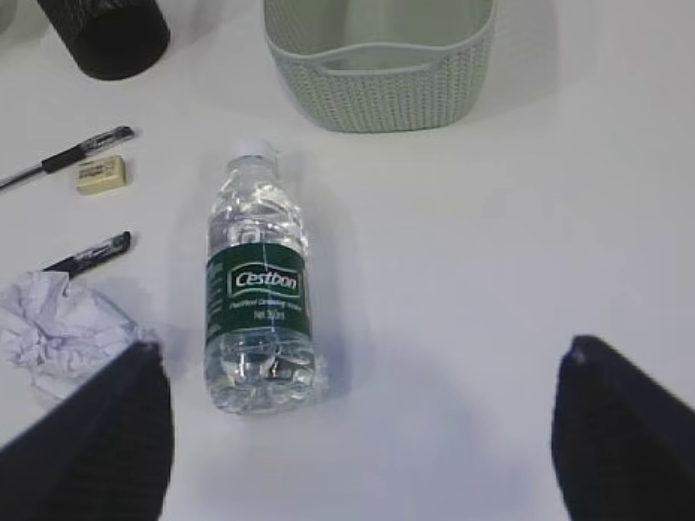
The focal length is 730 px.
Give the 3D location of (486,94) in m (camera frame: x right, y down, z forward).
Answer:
(0.100, -0.120, 0.520)

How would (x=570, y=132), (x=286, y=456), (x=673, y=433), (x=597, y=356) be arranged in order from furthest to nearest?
1. (x=570, y=132)
2. (x=286, y=456)
3. (x=597, y=356)
4. (x=673, y=433)

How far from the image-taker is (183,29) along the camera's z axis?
1.978ft

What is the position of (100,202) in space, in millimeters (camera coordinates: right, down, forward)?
(-176, -42, 528)

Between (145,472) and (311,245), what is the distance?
0.374 meters

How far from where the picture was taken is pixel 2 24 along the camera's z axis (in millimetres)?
635

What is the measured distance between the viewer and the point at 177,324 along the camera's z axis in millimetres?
470

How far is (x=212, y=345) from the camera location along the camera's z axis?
0.402 metres

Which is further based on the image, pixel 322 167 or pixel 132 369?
pixel 322 167

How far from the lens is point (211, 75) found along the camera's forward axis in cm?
57.2

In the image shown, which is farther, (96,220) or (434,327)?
(96,220)

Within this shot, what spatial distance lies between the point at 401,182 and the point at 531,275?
0.109 m

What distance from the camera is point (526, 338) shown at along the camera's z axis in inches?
16.87

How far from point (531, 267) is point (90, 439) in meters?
0.386

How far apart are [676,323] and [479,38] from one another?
0.200 metres

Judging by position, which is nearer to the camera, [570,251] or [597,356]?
[597,356]

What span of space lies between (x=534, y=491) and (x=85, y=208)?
1.151 ft

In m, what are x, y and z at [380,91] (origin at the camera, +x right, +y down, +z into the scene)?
(0.021, -0.108, 0.462)

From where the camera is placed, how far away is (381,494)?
40.1 centimetres

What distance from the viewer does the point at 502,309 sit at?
439 millimetres

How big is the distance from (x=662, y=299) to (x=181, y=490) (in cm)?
29.3

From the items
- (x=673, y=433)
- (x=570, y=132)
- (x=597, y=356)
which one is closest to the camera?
(x=673, y=433)

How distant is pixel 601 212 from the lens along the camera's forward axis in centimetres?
46.0
